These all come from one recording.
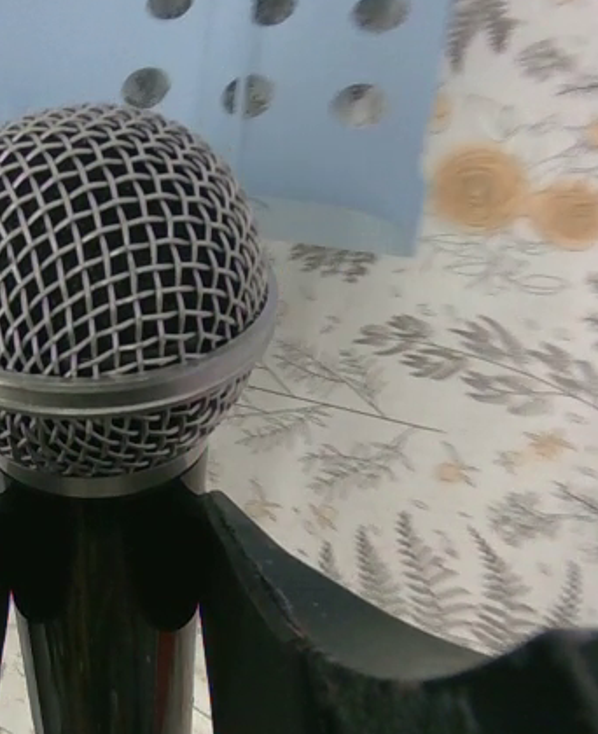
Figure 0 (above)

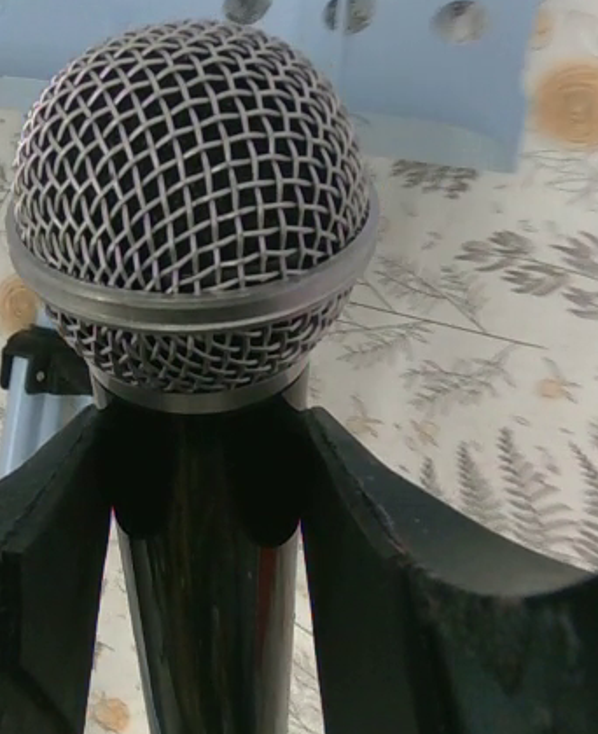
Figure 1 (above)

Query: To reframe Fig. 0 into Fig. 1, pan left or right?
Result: left
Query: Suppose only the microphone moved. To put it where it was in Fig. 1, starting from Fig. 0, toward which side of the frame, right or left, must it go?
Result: right
